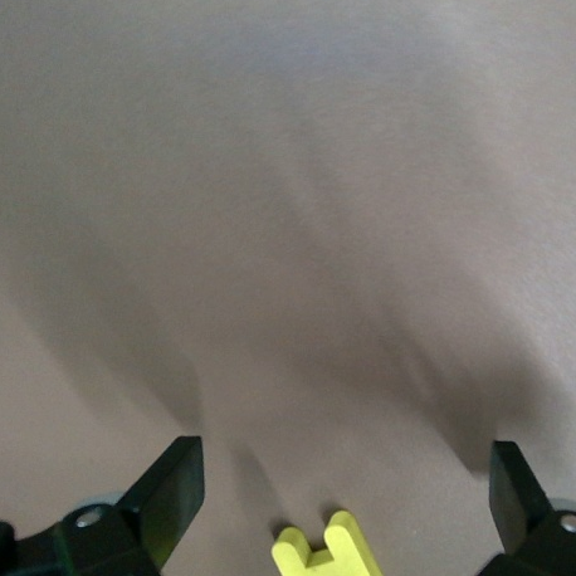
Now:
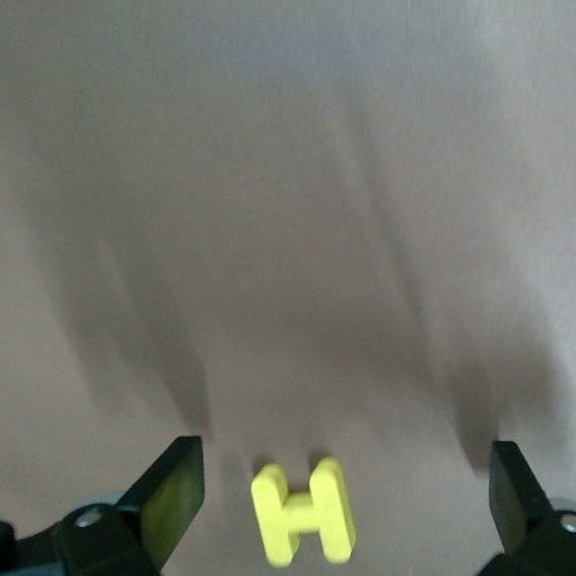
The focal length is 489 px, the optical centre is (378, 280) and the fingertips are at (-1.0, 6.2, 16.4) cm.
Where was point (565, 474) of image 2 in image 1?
[566, 479]
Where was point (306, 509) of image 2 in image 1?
[327, 565]
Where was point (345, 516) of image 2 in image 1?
[366, 565]
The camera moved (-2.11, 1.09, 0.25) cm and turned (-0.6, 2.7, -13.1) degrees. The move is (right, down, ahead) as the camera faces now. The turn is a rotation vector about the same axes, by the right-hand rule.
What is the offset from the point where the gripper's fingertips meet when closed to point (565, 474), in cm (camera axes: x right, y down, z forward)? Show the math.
In image 1: (566, 479)
Lens distortion: small
Without the rotation = (566, 479) rotated by (0.6, -2.7, 13.1) degrees = (491, 504)
Shift in x = 491 - 565 = -74 px
Pixels from centre = 491 - 378 = 113 px
Depth = (focal length * move right - pixels from centre * move ahead) / shift = (489 * (-2.11) - 113 * 0.25) / (-74) = (-1031.79 - 28.25) / (-74) = -1060.04 / (-74) = 14.3 cm
Right of the camera = (x - centre x) * depth / focal length = (565 - 378) * 14.3 / 489 = 5.5 cm
Down from the camera = (y - centre y) * depth / focal length = (474 - 280) * 14.3 / 489 = 5.7 cm
From the fingertips = (right, down, depth) - fingertips = (5.5, 5.7, 14.3) - (-1.0, 6.2, 16.4) = (6.5, -0.5, -2.1) cm
Between the fingers? no
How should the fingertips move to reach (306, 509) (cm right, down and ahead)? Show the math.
In image 1: (327, 565)
Lens distortion: small
Without the rotation = (327, 565) rotated by (0.6, -2.7, 13.1) degrees = (241, 539)
Shift in x = 241 - 306 = -65 px
Pixels from centre = 241 - 378 = -137 px
Depth = (focal length * move right - pixels from centre * move ahead) / shift = (489 * (-2.11) - (-137) * 0.25) / (-65) = (-1031.79 - (-34.25)) / (-65) = -997.54 / (-65) = 15.3 cm
Right of the camera = (x - centre x) * depth / focal length = (306 - 378) * 15.3 / 489 = -2.3 cm
Down from the camera = (y - centre y) * depth / focal length = (509 - 280) * 15.3 / 489 = 7.2 cm
From the fingertips = (right, down, depth) - fingertips = (-2.3, 7.2, 15.3) - (-1.0, 6.2, 16.4) = (-1.3, 1.0, -1.1) cm
Between the fingers? yes
